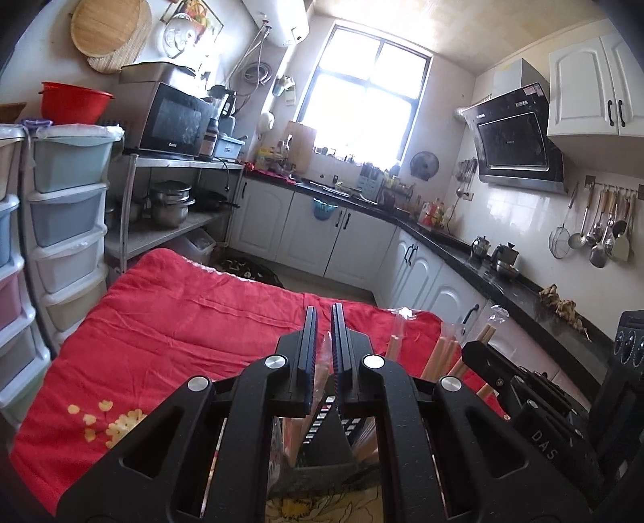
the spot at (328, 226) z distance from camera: 1859 millimeters
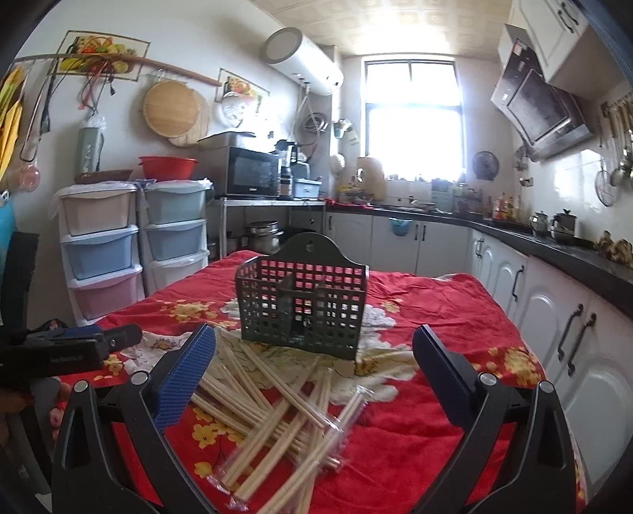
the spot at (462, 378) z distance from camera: 65 millimeters
